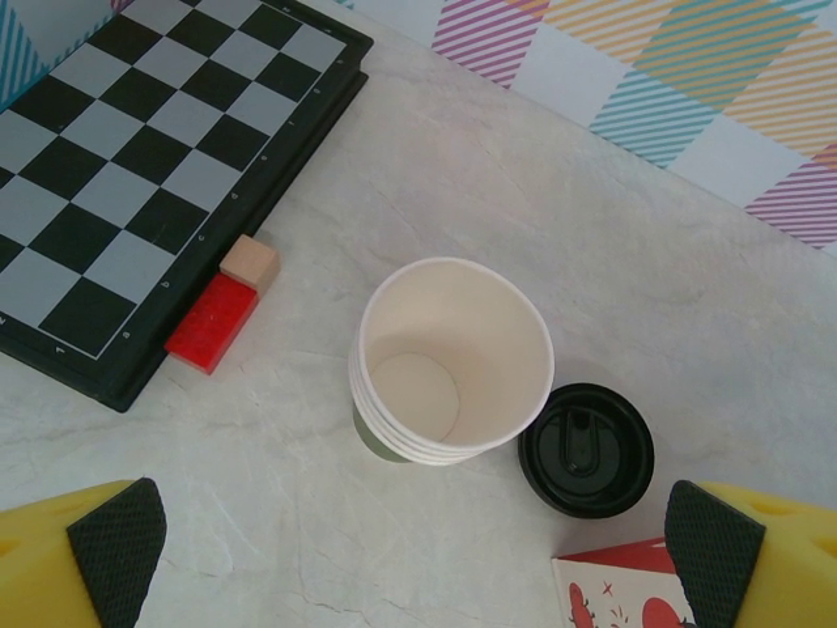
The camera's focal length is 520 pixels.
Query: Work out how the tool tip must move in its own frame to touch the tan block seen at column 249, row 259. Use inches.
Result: Left by 4.4 inches, then down by 1.9 inches, then forward by 10.6 inches
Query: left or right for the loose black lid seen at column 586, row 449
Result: Right
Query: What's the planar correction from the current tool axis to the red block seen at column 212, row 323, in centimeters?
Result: Left by 13.4 centimeters, then down by 8.4 centimeters
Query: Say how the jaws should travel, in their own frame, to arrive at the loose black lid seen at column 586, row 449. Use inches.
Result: Right by 4.9 inches, then down by 6.8 inches, then forward by 8.5 inches
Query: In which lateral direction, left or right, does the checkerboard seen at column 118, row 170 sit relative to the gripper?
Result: Left
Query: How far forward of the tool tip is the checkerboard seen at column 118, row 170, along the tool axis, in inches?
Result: Roughly 11.5 inches
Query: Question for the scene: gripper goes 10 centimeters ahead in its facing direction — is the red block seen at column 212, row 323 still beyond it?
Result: Yes
